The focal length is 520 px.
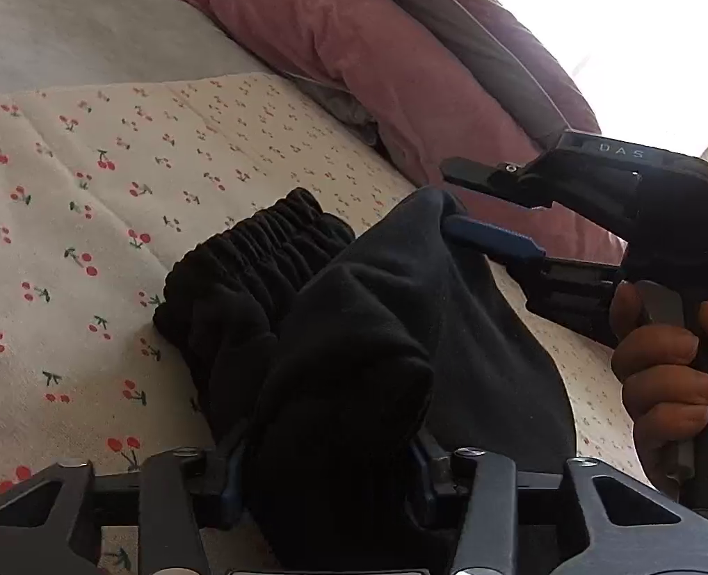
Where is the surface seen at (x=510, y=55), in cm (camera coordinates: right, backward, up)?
(24.6, -73.0, 36.2)

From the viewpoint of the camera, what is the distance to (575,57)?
7.479 ft

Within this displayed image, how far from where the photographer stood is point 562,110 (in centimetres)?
74.5

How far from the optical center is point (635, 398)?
183mm

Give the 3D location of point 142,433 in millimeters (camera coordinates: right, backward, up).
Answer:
(-82, -184, -56)

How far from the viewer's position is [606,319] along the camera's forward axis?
0.250 metres

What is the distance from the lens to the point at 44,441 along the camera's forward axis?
0.152m

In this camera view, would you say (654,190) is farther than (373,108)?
No

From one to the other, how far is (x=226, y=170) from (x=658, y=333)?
0.320 metres

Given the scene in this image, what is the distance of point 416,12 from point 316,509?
2.698ft

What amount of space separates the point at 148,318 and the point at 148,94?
0.245 metres

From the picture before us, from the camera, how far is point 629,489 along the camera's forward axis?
0.256ft

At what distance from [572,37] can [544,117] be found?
1.962 m

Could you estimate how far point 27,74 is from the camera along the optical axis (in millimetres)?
279

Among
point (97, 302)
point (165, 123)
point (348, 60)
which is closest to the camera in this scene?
point (97, 302)

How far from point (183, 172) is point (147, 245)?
0.095 metres

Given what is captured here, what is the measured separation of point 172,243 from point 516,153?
0.575m

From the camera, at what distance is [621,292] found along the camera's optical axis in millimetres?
211

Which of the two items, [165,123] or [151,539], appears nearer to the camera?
[151,539]

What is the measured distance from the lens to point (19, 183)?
22.2cm

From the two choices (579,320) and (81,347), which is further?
(579,320)

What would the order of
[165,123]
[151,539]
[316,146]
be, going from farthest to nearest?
1. [316,146]
2. [165,123]
3. [151,539]

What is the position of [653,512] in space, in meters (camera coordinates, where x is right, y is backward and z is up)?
(0.051, -0.072, -0.037)
